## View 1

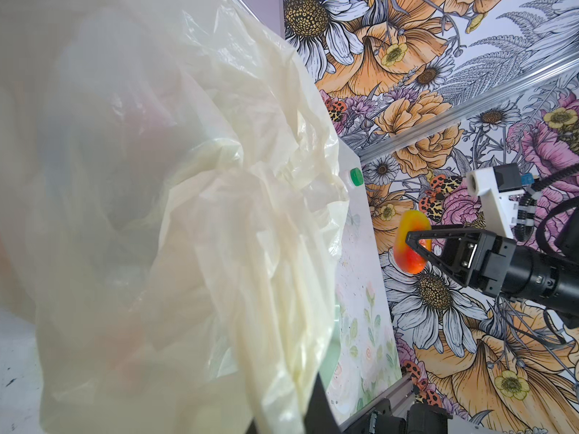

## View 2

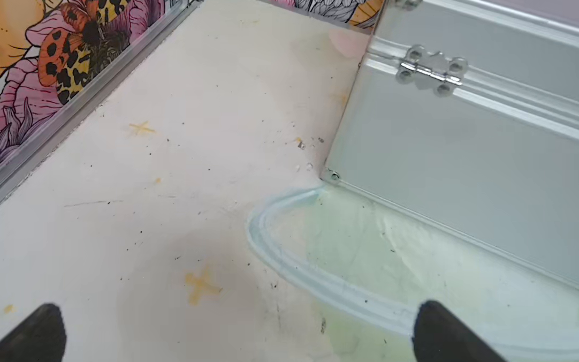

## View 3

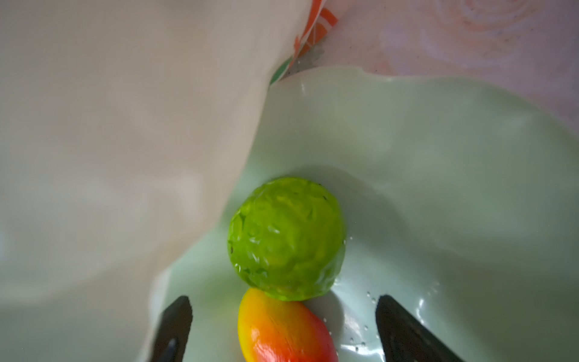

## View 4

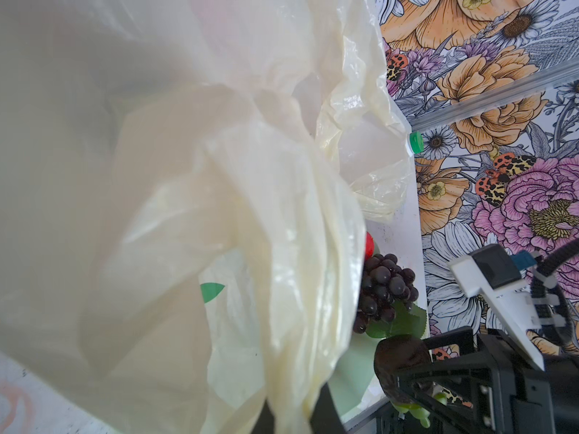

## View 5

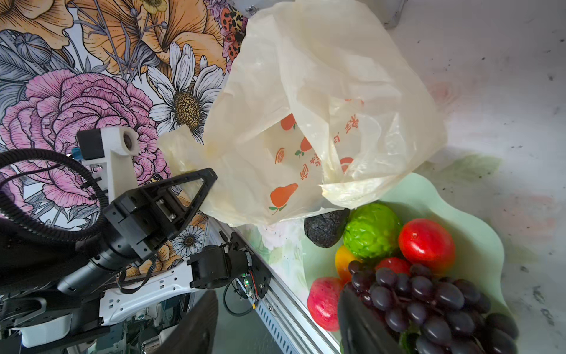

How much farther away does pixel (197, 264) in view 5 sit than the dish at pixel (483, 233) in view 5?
Pixel (197, 264) in view 5 is farther by 28.0 cm.
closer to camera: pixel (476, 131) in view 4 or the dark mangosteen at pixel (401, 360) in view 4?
The dark mangosteen at pixel (401, 360) in view 4, I think.
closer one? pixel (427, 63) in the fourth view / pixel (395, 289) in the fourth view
Pixel (395, 289) in the fourth view, I think.
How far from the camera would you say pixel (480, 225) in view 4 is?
70.3 cm, roughly.
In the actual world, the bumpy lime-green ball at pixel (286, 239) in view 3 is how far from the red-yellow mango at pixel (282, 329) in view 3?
Looks like 6.8 cm.
